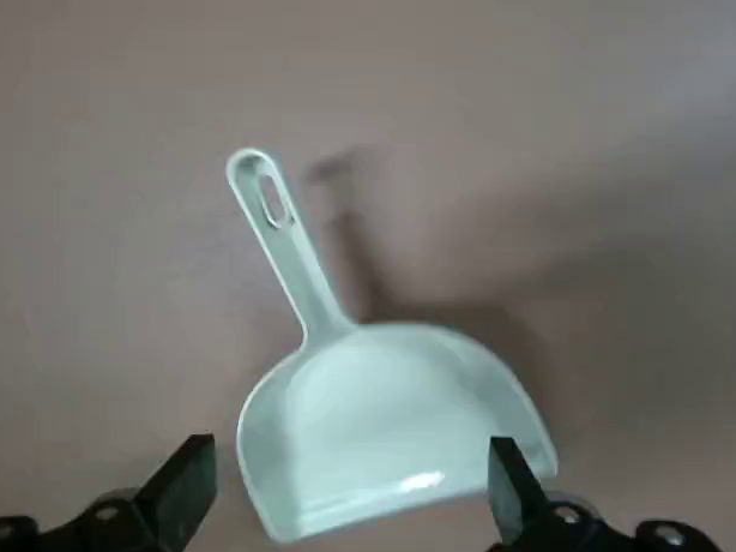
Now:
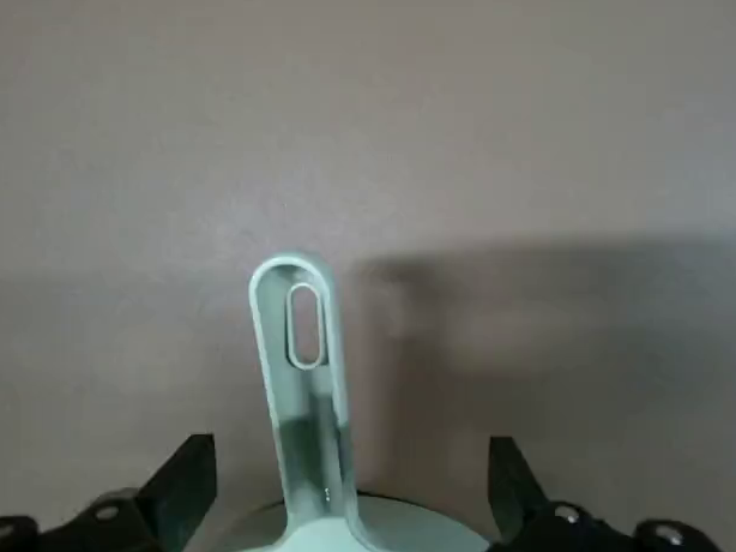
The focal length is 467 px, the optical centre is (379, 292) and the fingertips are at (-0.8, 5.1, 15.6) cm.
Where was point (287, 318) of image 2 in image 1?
[259, 197]
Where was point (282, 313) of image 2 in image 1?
[255, 192]
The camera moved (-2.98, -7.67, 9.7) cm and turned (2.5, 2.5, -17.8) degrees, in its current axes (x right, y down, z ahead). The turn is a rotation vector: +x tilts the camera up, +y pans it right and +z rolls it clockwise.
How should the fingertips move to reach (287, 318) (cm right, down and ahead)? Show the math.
In image 1: (259, 197)
Lens distortion: small
With the camera's turn undone = (259, 197) rotated by (-2.5, -2.5, 17.8) degrees = (270, 182)
Shift in y = 182 - 318 = -136 px
Pixels from centre = 182 - 292 = -110 px
Depth = (focal length · move down - pixels from centre · move ahead) / shift = (467 · (-7.67) - (-110) · 9.7) / (-136) = (-3581.89 - (-1067)) / (-136) = -2514.89 / (-136) = 18.5 cm
Right of the camera = (x - centre x) · depth / focal length = (287 - 379) · 18.5 / 467 = -3.6 cm
Down from the camera = (y - centre y) · depth / focal length = (318 - 292) · 18.5 / 467 = 1.0 cm
From the fingertips = (right, down, depth) - fingertips = (-3.6, 1.0, 18.5) - (-0.8, 5.1, 15.6) = (-2.8, -4.1, 2.9) cm
If I closed now, would that point be between the fingertips? no
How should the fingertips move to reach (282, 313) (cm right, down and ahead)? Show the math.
In image 1: (255, 192)
Lens distortion: small
With the camera's turn undone = (255, 192) rotated by (-2.5, -2.5, 17.8) degrees = (268, 176)
Shift in y = 176 - 313 = -137 px
Pixels from centre = 176 - 292 = -116 px
Depth = (focal length · move down - pixels from centre · move ahead) / shift = (467 · (-7.67) - (-116) · 9.7) / (-137) = (-3581.89 - (-1125.2)) / (-137) = -2456.69 / (-137) = 17.9 cm
Right of the camera = (x - centre x) · depth / focal length = (282 - 379) · 17.9 / 467 = -3.7 cm
Down from the camera = (y - centre y) · depth / focal length = (313 - 292) · 17.9 / 467 = 0.8 cm
From the fingertips = (right, down, depth) - fingertips = (-3.7, 0.8, 17.9) - (-0.8, 5.1, 15.6) = (-2.9, -4.3, 2.3) cm
If I closed now, would that point be between the fingertips? no
